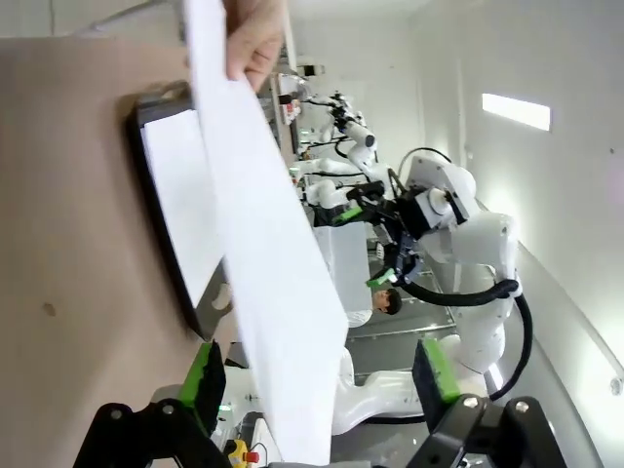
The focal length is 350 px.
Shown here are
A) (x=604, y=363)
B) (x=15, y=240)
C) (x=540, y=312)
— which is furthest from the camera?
(x=540, y=312)

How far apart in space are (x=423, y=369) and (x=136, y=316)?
37.4 cm

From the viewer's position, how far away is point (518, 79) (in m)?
2.26

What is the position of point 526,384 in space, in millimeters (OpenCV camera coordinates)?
(1748, 1190, 2312)

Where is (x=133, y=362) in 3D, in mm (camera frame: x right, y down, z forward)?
(-211, 148, 366)

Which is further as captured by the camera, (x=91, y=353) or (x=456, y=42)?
(x=456, y=42)

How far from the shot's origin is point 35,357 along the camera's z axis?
219 mm

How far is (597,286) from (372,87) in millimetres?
3943

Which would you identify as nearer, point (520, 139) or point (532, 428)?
point (532, 428)

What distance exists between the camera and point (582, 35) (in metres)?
1.37

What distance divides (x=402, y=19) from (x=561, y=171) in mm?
3433

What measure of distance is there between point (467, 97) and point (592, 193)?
209.1 centimetres

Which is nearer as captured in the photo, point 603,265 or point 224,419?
point 224,419

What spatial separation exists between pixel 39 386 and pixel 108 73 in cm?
35.2

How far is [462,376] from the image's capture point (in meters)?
0.74

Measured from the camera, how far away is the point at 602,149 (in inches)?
58.15

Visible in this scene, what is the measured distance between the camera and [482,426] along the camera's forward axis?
0.278 ft

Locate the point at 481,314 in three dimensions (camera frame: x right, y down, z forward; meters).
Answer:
(0.352, 0.158, 0.659)

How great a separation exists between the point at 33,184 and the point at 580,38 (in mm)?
2469

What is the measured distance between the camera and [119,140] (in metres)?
0.38

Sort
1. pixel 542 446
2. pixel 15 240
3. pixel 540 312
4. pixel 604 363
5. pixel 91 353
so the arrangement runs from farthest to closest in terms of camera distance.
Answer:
pixel 540 312, pixel 604 363, pixel 91 353, pixel 15 240, pixel 542 446

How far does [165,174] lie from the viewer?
488 millimetres

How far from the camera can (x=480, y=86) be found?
9.794 feet
